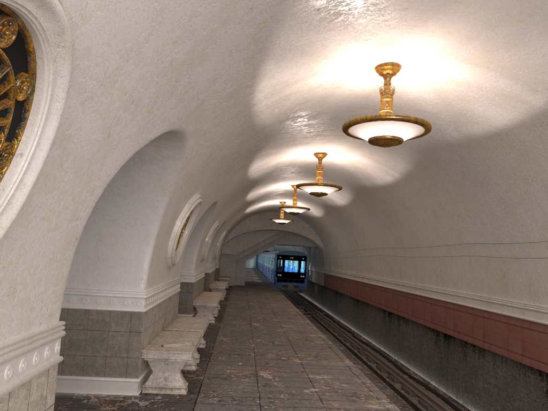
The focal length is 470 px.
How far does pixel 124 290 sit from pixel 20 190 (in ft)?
12.9

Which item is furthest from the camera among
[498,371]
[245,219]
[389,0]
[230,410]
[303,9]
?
[245,219]

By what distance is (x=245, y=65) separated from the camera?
4264 millimetres

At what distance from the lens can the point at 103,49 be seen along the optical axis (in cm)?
230

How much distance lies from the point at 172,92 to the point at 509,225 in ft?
19.9

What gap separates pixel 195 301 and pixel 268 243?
1513 centimetres

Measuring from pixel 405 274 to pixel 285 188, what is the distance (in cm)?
506

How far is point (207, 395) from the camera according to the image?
5772 millimetres

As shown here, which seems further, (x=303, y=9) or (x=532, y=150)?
(x=532, y=150)

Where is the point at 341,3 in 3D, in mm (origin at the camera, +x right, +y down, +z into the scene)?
(562, -1678, 3941)

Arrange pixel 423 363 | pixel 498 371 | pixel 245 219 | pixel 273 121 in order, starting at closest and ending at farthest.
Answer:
pixel 273 121 → pixel 498 371 → pixel 423 363 → pixel 245 219

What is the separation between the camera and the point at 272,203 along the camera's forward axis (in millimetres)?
20438

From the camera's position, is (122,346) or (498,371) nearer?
(122,346)

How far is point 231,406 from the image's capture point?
17.8 ft

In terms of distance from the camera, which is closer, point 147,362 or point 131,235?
point 131,235

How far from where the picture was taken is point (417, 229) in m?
11.2

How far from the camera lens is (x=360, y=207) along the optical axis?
46.9ft

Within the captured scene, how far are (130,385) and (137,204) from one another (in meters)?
2.14

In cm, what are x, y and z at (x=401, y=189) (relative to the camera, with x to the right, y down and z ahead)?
(283, -35, 1056)

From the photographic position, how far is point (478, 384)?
884 centimetres

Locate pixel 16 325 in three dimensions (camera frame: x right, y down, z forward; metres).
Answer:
(-1.34, 0.62, 2.47)

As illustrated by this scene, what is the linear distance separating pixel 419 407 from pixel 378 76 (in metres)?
6.66

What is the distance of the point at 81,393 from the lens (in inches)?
219
